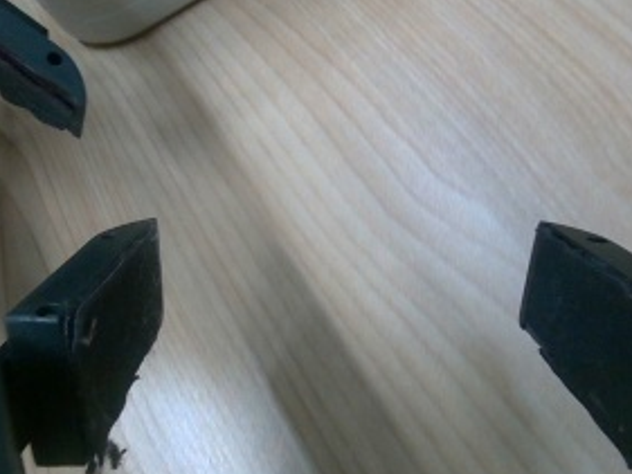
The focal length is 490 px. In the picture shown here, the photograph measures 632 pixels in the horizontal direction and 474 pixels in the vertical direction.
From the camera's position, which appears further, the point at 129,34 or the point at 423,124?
the point at 129,34

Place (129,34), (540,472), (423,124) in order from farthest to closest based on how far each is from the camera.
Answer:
1. (129,34)
2. (423,124)
3. (540,472)

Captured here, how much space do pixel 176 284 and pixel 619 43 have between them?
15.8 cm

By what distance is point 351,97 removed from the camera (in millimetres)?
166

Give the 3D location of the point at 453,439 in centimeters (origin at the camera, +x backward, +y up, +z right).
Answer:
(-11.8, -4.8, 3.2)

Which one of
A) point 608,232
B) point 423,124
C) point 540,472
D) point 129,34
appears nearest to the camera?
point 540,472

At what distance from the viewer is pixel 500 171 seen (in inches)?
5.72

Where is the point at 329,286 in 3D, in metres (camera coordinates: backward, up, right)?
(-0.139, -0.014, 0.004)

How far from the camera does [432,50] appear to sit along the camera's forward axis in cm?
16.9

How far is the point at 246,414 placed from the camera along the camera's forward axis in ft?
0.419

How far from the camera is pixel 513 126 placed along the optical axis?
0.494 feet

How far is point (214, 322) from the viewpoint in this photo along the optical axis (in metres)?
0.140

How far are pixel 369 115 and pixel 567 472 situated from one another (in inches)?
4.40

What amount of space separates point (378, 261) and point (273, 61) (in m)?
0.088

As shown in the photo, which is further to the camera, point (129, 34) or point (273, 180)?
point (129, 34)

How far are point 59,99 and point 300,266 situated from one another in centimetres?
7.6

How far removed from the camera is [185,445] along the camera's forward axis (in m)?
0.127

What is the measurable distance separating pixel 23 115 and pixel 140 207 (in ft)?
0.245

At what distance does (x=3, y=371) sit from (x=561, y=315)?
84 mm

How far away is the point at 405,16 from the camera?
17.7 centimetres

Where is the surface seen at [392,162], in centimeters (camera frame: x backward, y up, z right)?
(-15.2, 2.3, 2.3)

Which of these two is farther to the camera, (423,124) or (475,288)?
(423,124)

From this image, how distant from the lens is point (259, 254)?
0.147 m
